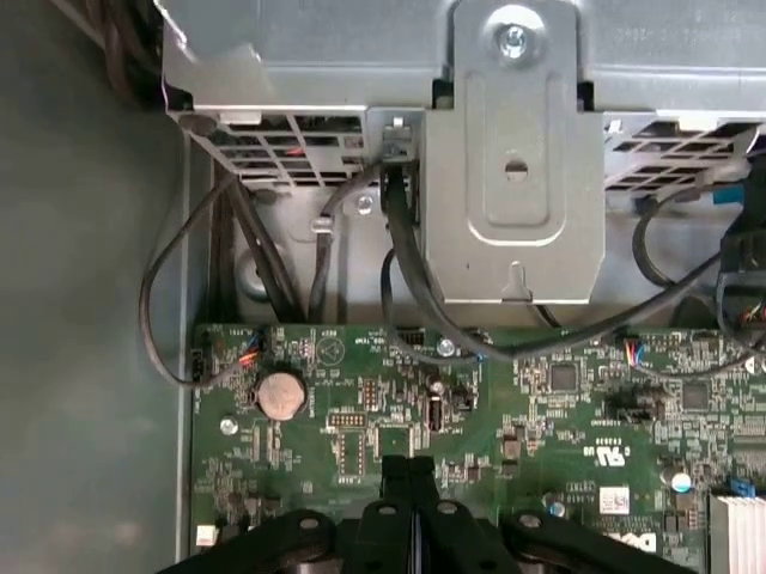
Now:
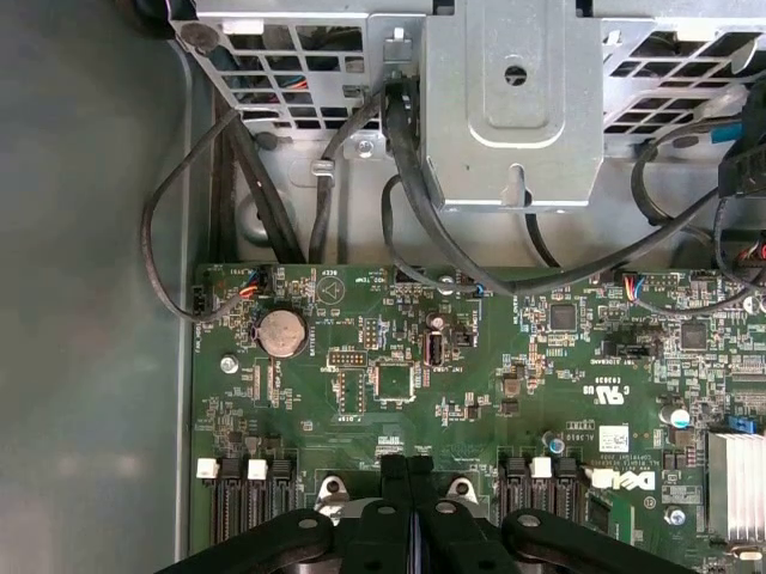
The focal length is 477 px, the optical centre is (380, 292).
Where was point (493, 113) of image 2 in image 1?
[493, 210]
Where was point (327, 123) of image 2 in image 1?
[326, 183]
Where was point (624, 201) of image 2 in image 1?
[624, 258]
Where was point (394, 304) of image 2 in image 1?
[393, 365]
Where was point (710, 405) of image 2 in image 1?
[711, 467]
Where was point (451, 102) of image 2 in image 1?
[451, 199]
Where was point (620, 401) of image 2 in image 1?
[621, 462]
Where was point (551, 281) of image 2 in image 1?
[551, 345]
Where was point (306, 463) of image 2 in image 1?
hidden
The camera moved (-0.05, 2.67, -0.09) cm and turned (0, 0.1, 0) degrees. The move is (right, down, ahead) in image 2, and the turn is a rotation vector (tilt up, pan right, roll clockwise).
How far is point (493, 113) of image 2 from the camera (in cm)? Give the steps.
In image 1: (493, 210)
Lens distortion: small
Without the rotation = (493, 210) rotated by (0, -0.1, 0) degrees = (492, 210)
Disparity in y = 210 - 113 = 97 px
Pixels from centre = 210 - 292 = -82 px
Depth = (focal length * move down - pixels from centre * move ahead) / disparity = (477 * 2.67 - (-82) * (-0.09)) / 97 = (1273.59 - 7.38) / 97 = 1266.21 / 97 = 13.1 cm
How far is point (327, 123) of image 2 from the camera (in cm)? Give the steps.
In image 1: (326, 183)
Lens distortion: small
Without the rotation = (326, 183) rotated by (0, -0.1, 0) degrees = (325, 183)
Disparity in y = 183 - 123 = 60 px
Pixels from centre = 183 - 292 = -109 px
Depth = (focal length * move down - pixels from centre * move ahead) / disparity = (477 * 2.67 - (-109) * (-0.09)) / 60 = (1273.59 - 9.81) / 60 = 1263.78 / 60 = 21.1 cm
